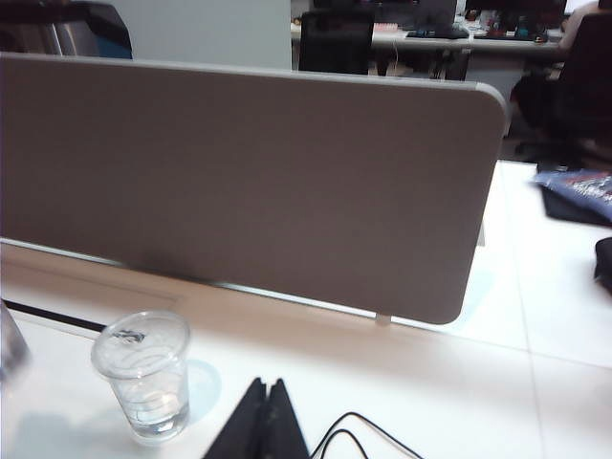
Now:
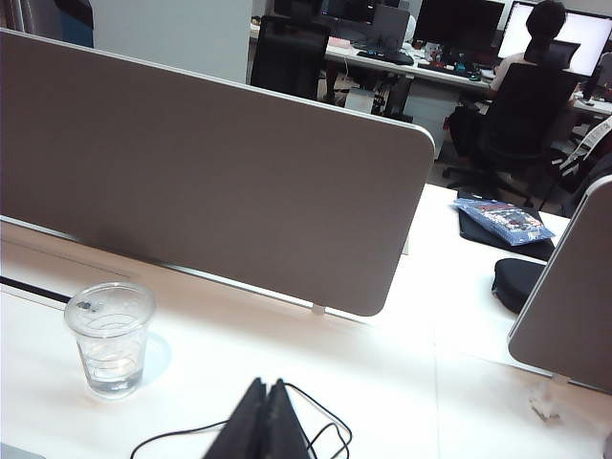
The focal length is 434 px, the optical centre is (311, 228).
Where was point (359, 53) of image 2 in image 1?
[408, 34]
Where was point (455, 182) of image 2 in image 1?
[531, 157]
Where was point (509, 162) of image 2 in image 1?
[592, 126]
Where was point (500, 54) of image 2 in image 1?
[567, 10]
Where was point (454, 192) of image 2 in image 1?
[533, 166]
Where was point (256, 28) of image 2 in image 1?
[298, 28]
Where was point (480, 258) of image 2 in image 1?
[574, 240]
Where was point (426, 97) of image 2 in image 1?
[486, 70]
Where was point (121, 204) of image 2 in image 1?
[161, 223]
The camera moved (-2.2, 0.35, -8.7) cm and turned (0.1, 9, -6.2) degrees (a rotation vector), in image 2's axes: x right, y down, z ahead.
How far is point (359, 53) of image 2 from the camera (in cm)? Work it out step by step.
Same point in image 1: (408, 34)
Lens distortion: small
Corrected for the turn = (408, 34) rotated by (-0.1, -9, 6.2) degrees = (358, 48)
Parallax in y = 48 - 53 = -5 px, too small to triangulate
Estimated depth ≈ 354.5 cm
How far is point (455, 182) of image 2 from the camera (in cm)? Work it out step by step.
Same point in image 1: (531, 157)
Lens distortion: small
Corrected for the turn = (531, 157) rotated by (-0.1, -9, 6.2) degrees = (457, 181)
Parallax in x = 457 - 455 = 2 px, too small to triangulate
Estimated depth ≈ 342.9 cm
